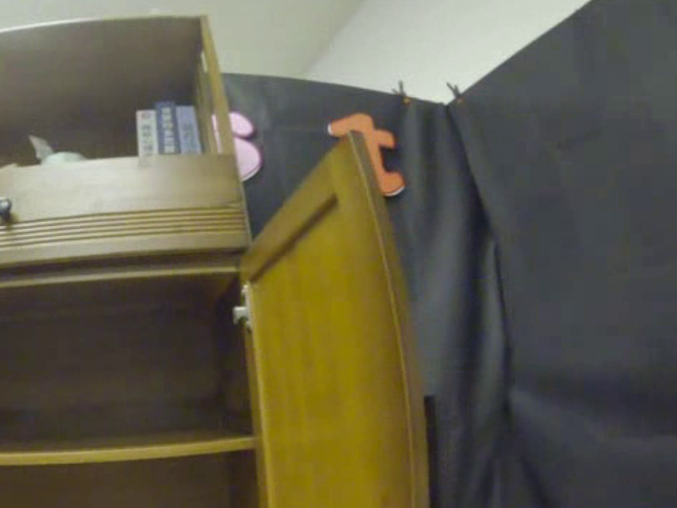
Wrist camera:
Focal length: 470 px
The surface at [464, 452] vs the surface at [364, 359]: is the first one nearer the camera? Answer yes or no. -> no
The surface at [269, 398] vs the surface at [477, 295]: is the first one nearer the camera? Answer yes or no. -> yes
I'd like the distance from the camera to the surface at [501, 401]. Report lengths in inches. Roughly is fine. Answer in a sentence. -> The image puts the surface at [501, 401] at a depth of 50 inches.
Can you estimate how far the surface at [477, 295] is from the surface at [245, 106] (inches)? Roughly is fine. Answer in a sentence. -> distance from the surface at [245, 106] to the surface at [477, 295] is roughly 35 inches
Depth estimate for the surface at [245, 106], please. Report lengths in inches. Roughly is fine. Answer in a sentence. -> From where the picture was taken, the surface at [245, 106] is about 46 inches away.
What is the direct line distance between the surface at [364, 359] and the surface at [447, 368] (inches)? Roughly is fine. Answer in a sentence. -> The vector from the surface at [364, 359] to the surface at [447, 368] has a length of 41 inches.
